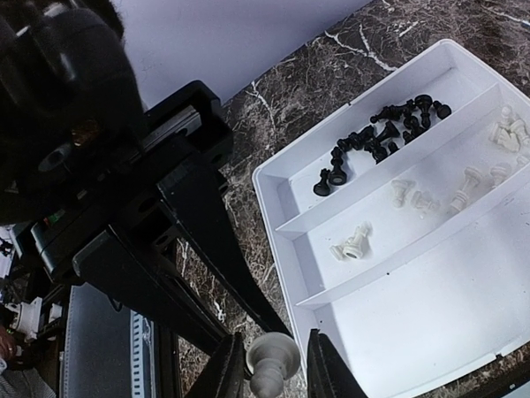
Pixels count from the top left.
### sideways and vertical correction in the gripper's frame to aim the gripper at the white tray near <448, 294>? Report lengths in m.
It's 0.134 m to the right and 0.070 m down.

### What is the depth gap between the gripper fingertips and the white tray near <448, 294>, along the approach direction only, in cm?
8.6 cm ahead.

